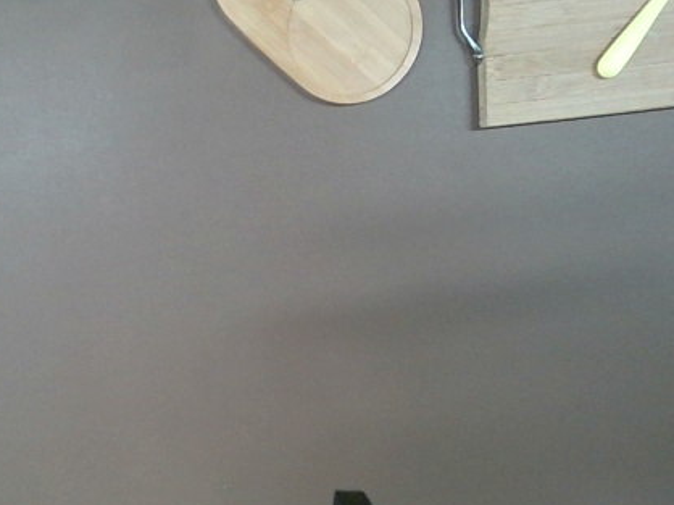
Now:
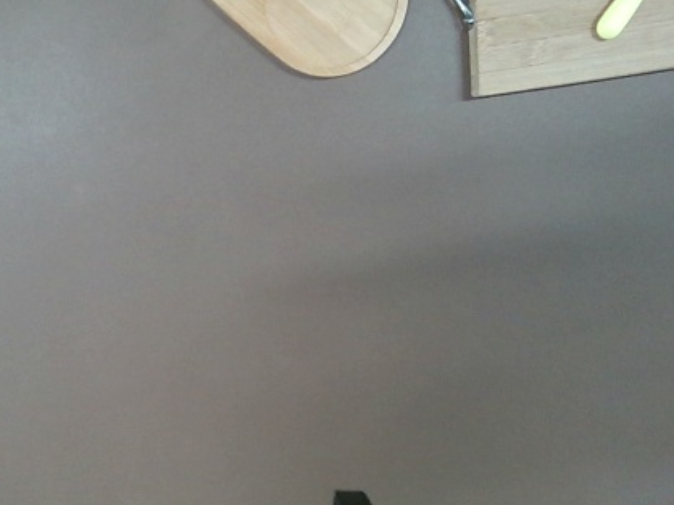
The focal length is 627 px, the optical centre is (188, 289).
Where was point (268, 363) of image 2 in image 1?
[279, 376]
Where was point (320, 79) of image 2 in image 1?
[337, 106]
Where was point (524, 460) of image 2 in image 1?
[526, 480]
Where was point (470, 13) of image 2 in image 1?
[479, 49]
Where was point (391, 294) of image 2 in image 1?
[399, 312]
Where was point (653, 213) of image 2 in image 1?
[651, 243]
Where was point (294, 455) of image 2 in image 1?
[301, 467]
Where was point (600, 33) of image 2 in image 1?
[601, 72]
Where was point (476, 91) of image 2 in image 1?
[484, 122]
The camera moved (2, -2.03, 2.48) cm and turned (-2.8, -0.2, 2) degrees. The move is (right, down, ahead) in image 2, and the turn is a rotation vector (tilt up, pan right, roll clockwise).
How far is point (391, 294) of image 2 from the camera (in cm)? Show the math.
Same point in image 1: (399, 312)
Lens distortion: small
Corrected for the turn = (399, 312) rotated by (2.8, 0.2, -2) degrees = (402, 274)
Parallax in y = 274 - 294 = -20 px
Pixels from centre = 274 - 289 = -15 px
Depth = (focal length × move down - pixels from centre × move ahead) / parallax = (627 × (-2.03) - (-15) × 2.48) / (-20) = (-1272.81 - (-37.2)) / (-20) = -1235.61 / (-20) = 61.8 cm
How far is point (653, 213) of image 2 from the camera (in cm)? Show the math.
Same point in image 1: (651, 243)
Lens distortion: small
Corrected for the turn = (651, 243) rotated by (2.8, 0.2, -2) degrees = (654, 196)
Parallax in y = 196 - 213 = -17 px
Pixels from centre = 196 - 289 = -93 px
Depth = (focal length × move down - pixels from centre × move ahead) / parallax = (627 × (-2.03) - (-93) × 2.48) / (-17) = (-1272.81 - (-230.64)) / (-17) = -1042.17 / (-17) = 61.3 cm
